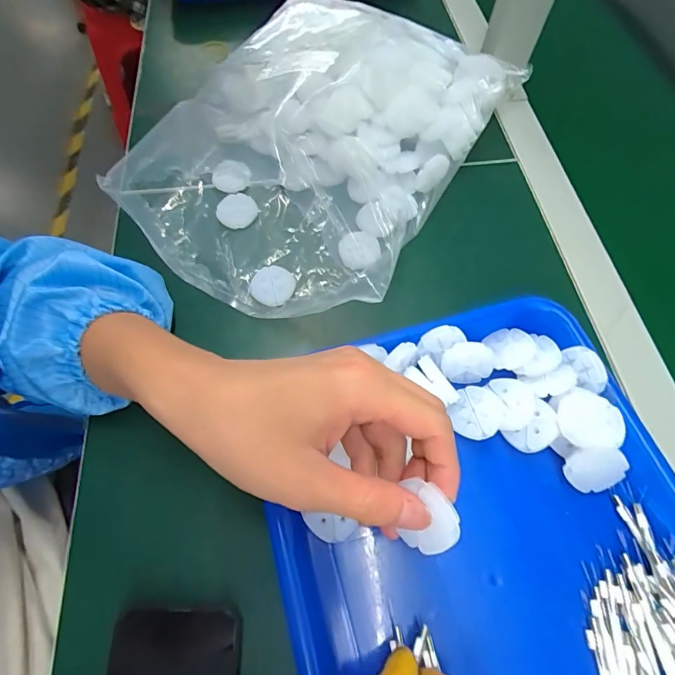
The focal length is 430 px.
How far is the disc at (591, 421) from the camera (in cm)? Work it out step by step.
Edge pixels: (557, 417), (623, 417)
True size ~ 4.1 cm
Apparent size = 623 - 557 = 66 px
Distance from the camera = focal length * true size / apparent size = 430 * 4.1 / 66 = 26.7 cm
